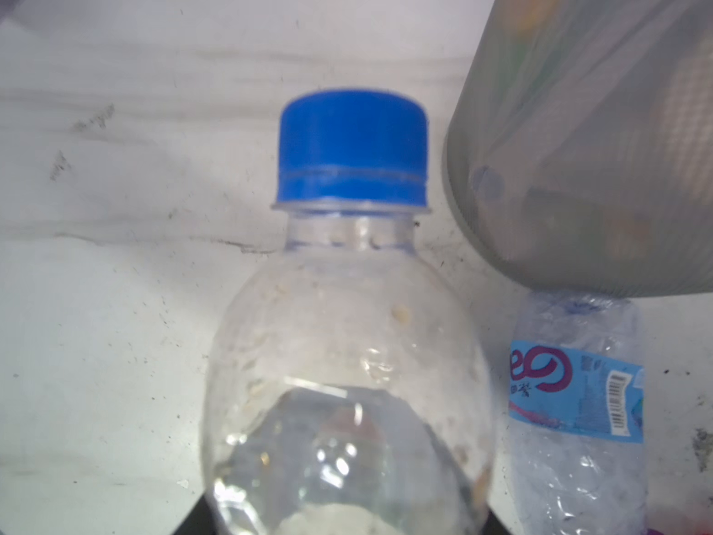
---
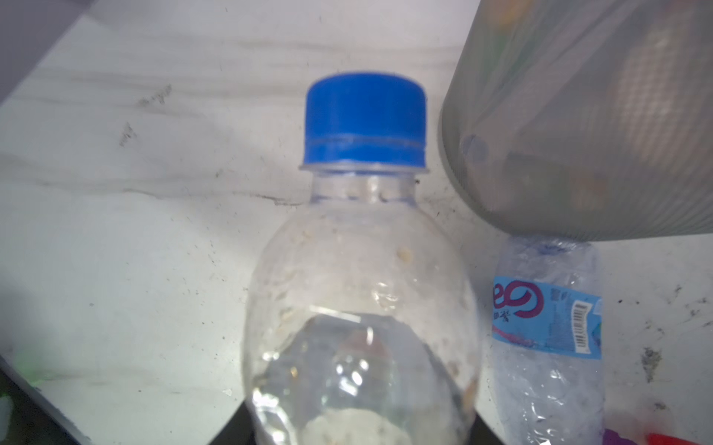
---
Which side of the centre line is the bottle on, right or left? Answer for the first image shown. Right
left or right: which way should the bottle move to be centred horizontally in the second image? Left
